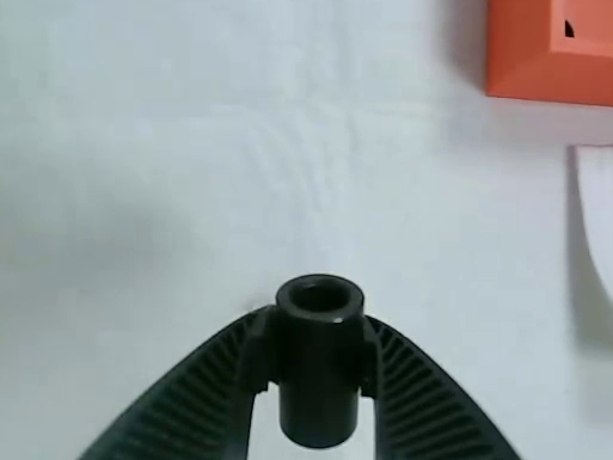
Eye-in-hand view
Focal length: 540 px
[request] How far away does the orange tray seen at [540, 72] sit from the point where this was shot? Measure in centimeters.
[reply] 20.5cm.
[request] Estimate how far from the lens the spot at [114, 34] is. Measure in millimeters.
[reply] 218mm.
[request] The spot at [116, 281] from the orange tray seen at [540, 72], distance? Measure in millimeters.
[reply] 181mm.
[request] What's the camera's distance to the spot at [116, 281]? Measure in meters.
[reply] 0.210m.
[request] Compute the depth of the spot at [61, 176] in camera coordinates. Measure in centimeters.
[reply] 21.1cm.
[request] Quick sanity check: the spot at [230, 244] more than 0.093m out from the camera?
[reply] Yes.
